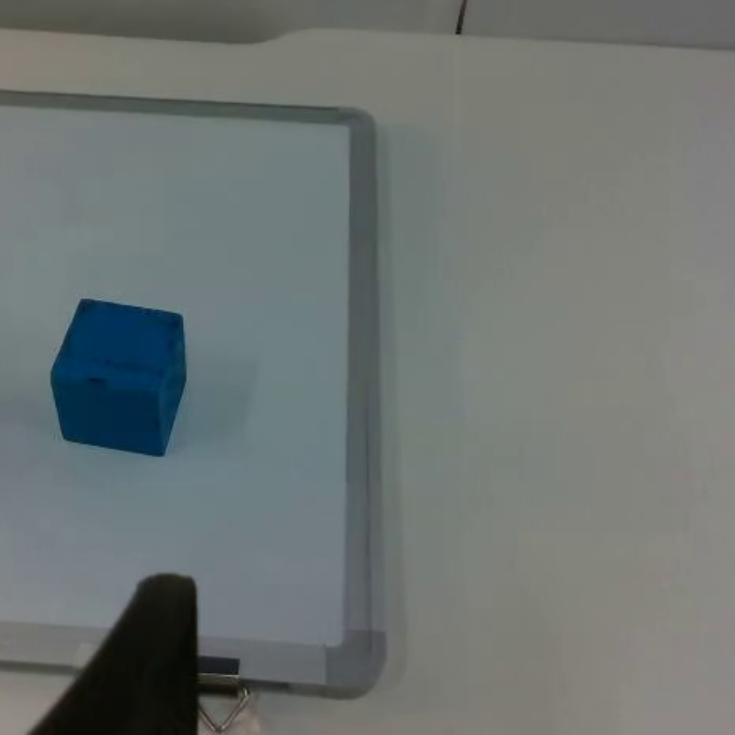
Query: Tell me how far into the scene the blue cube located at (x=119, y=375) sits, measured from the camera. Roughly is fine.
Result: The depth is 17 in.
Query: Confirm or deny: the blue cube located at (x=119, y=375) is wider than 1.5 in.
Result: yes
